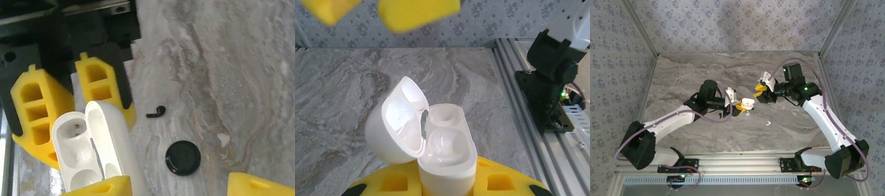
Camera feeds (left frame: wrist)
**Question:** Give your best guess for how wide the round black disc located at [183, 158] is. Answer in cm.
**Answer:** Around 4.8 centimeters.

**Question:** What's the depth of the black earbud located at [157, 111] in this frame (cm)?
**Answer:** Around 41.3 centimeters.

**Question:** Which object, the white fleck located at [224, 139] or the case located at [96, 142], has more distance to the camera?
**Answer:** The white fleck.

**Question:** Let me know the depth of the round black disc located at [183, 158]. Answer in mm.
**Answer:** Around 352 millimeters.

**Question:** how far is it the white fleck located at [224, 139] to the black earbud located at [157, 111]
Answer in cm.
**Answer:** Around 11.3 centimeters.

